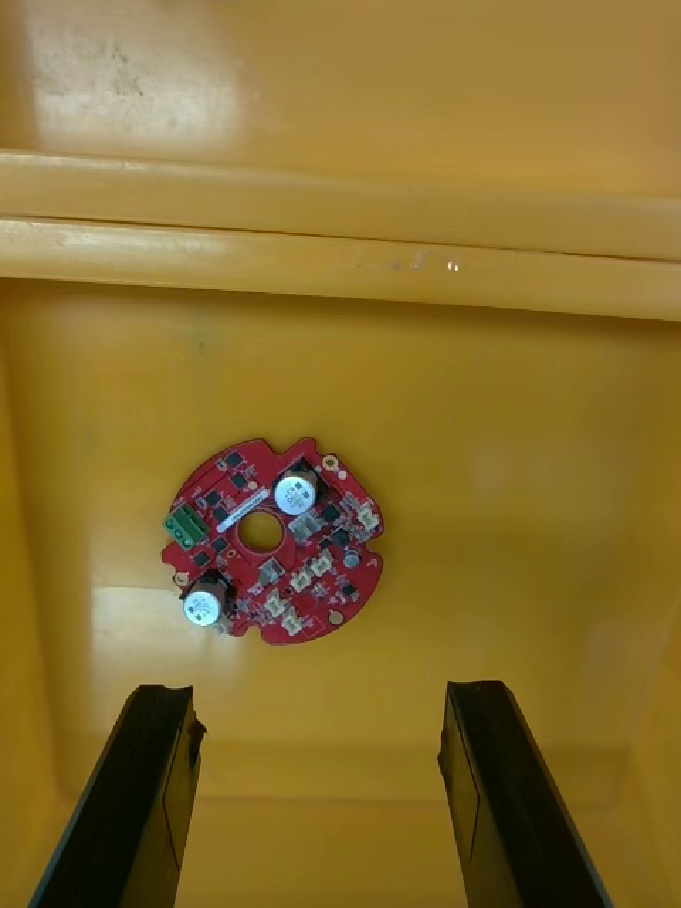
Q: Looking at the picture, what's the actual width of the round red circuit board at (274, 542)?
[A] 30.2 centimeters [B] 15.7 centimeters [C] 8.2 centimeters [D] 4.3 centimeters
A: C
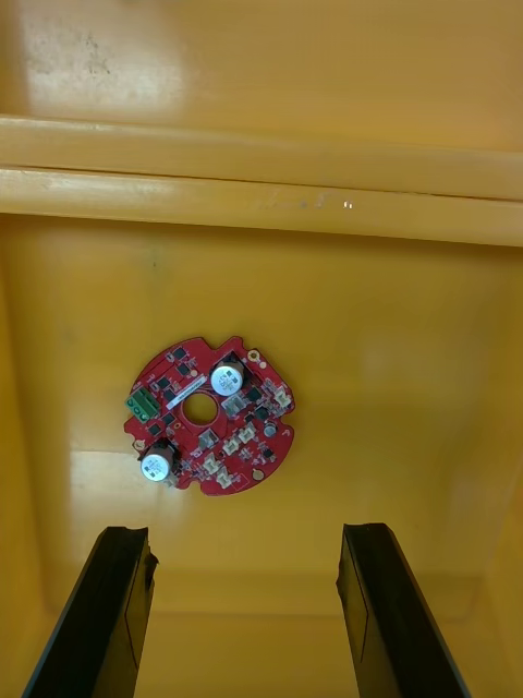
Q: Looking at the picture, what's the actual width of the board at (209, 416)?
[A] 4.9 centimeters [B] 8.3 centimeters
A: B
